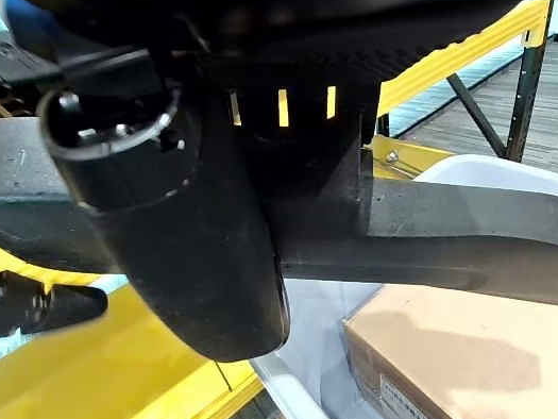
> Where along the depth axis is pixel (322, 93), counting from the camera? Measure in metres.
Approximately 0.079 metres
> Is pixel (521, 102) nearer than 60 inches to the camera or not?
Yes
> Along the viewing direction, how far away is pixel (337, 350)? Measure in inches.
Approximately 16.9 inches
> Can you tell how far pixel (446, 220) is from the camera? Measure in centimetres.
Approximately 8.4 centimetres
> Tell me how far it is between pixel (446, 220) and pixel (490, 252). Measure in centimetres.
Approximately 1.6 centimetres
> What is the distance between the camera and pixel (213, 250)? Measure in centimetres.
Approximately 6.8 centimetres
